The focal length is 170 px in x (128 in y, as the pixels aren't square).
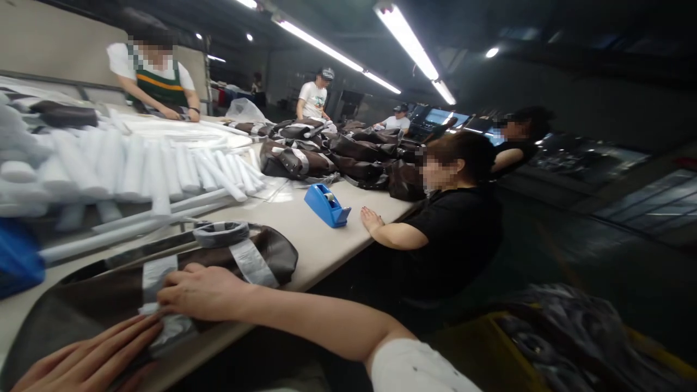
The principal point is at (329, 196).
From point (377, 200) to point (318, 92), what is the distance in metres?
2.163

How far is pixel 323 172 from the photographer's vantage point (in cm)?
91.0

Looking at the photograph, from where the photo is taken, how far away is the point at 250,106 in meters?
1.500

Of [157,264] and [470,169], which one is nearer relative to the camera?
[157,264]

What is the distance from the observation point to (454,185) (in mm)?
602

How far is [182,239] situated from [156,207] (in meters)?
0.125

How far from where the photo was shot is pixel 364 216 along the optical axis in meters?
0.679

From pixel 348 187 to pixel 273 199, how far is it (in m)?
0.426

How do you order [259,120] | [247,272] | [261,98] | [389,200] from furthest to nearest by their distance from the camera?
[261,98] > [259,120] > [389,200] > [247,272]

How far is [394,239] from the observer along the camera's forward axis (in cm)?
39.8

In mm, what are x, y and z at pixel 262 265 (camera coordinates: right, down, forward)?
(-125, 172, 326)

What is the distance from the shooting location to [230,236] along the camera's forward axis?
14.31 inches

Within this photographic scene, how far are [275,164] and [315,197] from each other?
0.290 meters

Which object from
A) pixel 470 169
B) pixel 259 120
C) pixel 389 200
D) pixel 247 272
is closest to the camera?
pixel 247 272

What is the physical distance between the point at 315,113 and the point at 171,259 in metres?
2.558

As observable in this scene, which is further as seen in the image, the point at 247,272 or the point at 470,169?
the point at 470,169

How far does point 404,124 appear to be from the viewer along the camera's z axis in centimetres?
283.8

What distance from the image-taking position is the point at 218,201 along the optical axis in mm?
522

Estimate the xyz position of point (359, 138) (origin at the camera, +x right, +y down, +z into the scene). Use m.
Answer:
(0.255, -0.671, 1.516)

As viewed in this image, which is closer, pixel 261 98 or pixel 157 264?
pixel 157 264

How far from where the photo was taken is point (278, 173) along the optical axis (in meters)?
0.799

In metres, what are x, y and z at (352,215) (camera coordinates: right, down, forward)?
(0.095, 0.102, 0.716)

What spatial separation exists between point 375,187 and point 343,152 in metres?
0.329
